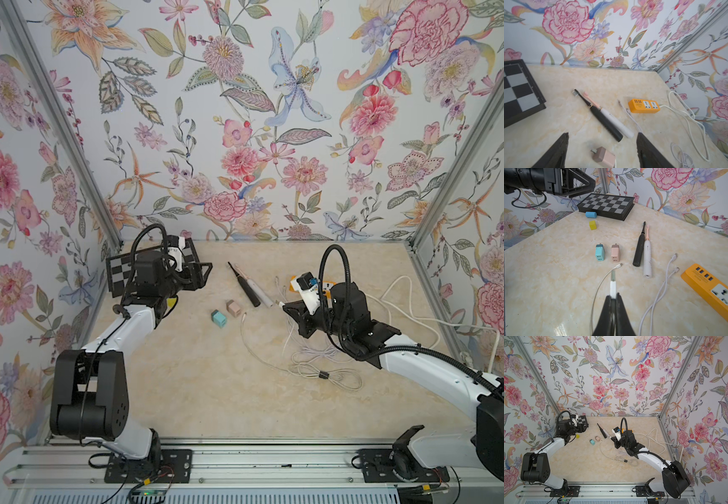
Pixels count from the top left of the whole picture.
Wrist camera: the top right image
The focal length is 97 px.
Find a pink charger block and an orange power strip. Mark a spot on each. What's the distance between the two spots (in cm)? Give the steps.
Pink charger block: at (603, 157), depth ≈ 23.2 cm
Orange power strip: at (644, 105), depth ≈ 42.3 cm
Gap in the image plane ≈ 19.2 cm
Depth gap = 42.3 − 23.2 = 19.1 cm
Straight-line distance = √(gap in the image plane² + depth gap²) = √(19.2² + 19.1²) = 27.1 cm
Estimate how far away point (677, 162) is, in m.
0.36
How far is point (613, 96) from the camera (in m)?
0.42
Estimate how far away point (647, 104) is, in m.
0.44
